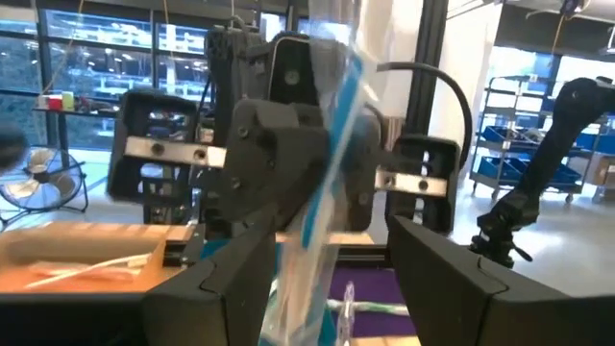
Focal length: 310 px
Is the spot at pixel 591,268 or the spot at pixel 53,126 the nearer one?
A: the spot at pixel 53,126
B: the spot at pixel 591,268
B
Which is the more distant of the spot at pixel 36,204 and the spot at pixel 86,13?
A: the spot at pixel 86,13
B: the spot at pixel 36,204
A
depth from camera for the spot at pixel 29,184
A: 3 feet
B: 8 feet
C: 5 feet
B
